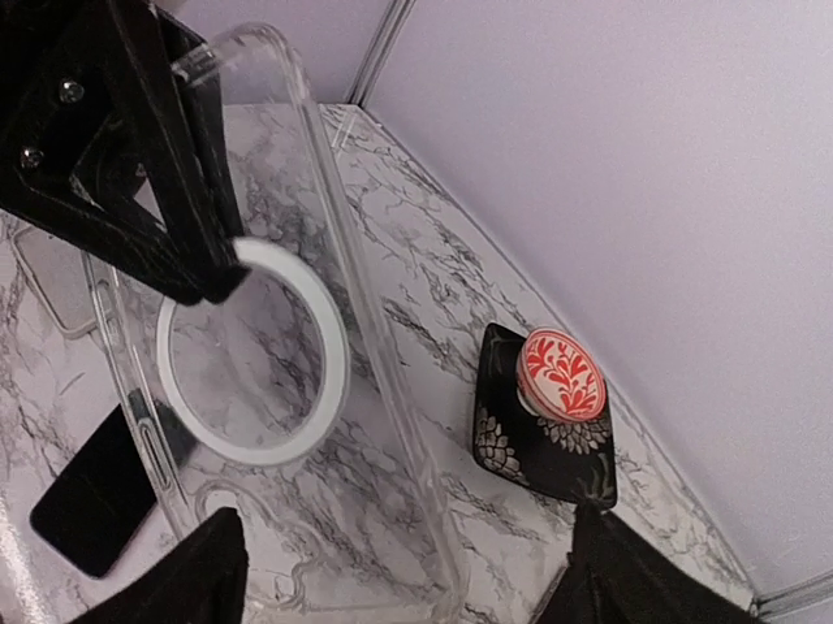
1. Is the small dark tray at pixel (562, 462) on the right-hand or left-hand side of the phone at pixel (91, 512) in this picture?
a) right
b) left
a)
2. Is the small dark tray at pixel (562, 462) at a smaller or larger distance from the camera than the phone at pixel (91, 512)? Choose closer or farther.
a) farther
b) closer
a)
